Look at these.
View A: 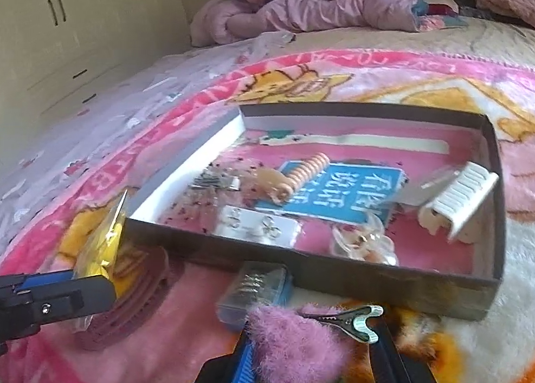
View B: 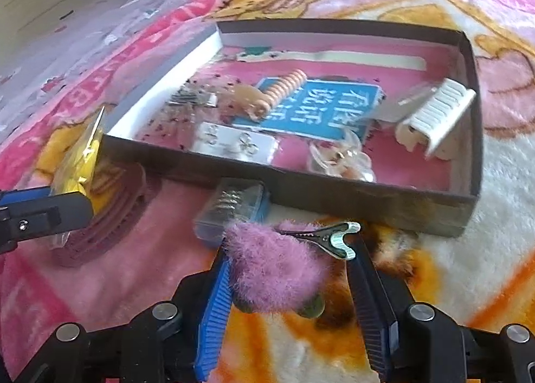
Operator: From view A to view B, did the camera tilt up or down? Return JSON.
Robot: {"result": "down"}
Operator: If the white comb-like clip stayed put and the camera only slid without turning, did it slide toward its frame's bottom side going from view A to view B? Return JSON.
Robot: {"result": "yes"}
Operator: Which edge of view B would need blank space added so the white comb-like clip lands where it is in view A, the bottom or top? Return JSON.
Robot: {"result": "top"}
